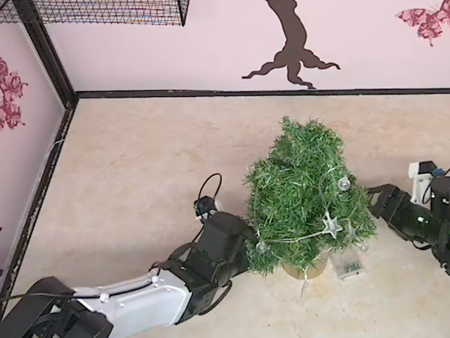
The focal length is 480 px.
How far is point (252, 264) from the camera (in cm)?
76.3
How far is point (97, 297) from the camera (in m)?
0.508
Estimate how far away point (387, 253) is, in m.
0.957
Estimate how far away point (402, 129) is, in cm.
117.0
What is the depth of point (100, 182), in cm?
106.5
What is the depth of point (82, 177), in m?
1.092
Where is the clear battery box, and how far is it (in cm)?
(350, 265), 93.0 cm
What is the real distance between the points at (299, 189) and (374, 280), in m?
0.330
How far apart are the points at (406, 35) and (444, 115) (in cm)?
22.0
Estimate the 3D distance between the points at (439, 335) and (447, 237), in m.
0.217
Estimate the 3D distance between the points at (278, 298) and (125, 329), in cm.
41.1
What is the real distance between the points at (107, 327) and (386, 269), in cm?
61.0
